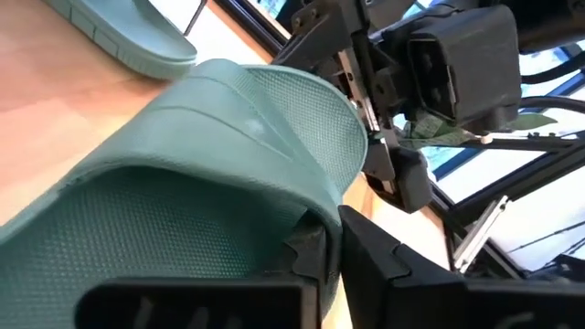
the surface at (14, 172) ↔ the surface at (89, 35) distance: 15 cm
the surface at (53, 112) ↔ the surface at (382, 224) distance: 38 cm
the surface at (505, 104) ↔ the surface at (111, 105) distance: 28 cm
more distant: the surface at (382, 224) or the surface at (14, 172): the surface at (382, 224)
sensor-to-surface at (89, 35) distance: 26 cm
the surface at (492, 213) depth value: 51 cm
